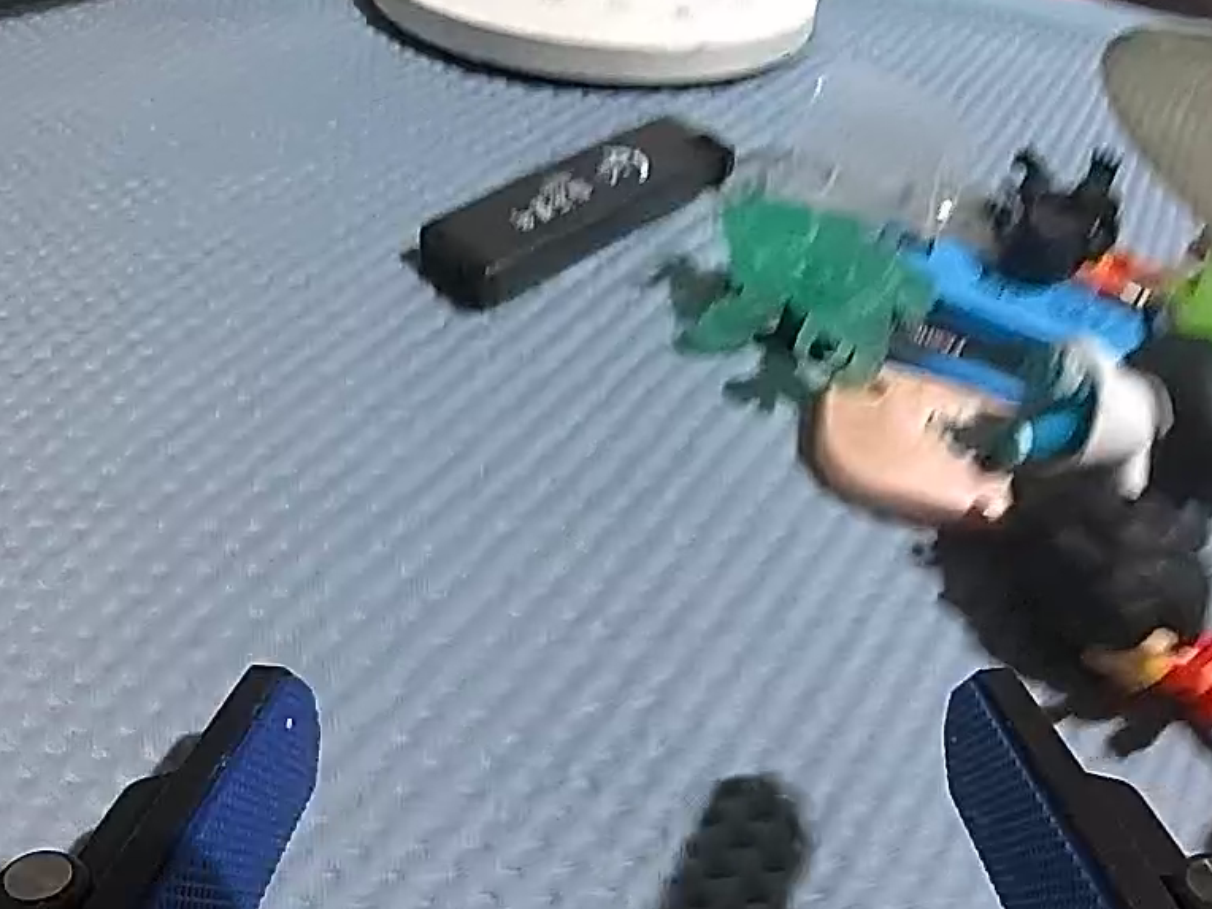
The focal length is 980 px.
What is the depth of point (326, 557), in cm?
15.9
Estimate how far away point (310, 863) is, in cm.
12.4
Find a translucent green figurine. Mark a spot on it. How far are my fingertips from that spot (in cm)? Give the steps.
Where the fingertips would meet: pixel (620, 676), depth: about 13.1 cm
Translucent green figurine: pixel (813, 281), depth: about 19.4 cm
Forward = object depth - fingertip depth = 19.4 - 13.1 = 6.3 cm
Right of the fingertips: about 3.9 cm
Down from the fingertips: about -6.3 cm
Total distance = sqrt(forward^2 + right^2 + down^2) = sqrt(6.3^2 + 3.9^2 + (-6.3)^2) = 9.7 cm
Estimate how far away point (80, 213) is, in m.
0.209
